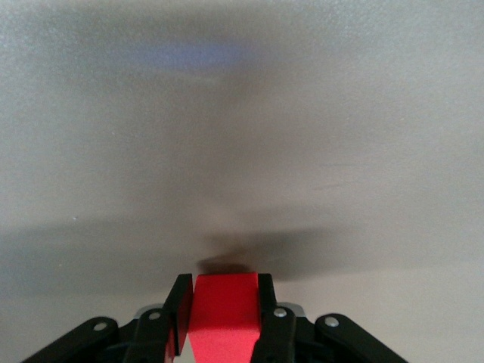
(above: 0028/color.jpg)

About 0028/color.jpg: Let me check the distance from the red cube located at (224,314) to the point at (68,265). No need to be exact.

Approximately 95 millimeters.

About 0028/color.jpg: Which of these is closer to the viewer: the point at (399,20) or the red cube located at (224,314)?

The point at (399,20).

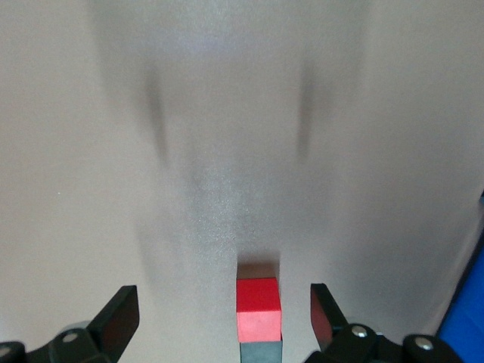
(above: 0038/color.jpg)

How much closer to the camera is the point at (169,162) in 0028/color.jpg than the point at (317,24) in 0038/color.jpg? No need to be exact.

37 millimeters.

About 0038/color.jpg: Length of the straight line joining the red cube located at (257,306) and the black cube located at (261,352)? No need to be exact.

Approximately 50 millimeters.

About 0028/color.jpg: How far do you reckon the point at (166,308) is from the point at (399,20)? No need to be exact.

Approximately 145 millimeters.

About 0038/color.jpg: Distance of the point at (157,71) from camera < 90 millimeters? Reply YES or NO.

NO.

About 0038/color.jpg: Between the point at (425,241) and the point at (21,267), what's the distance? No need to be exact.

Approximately 335 millimeters.

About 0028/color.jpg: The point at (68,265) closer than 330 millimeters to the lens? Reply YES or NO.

YES.

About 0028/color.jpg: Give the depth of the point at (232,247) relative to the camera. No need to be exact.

Approximately 158 millimeters.

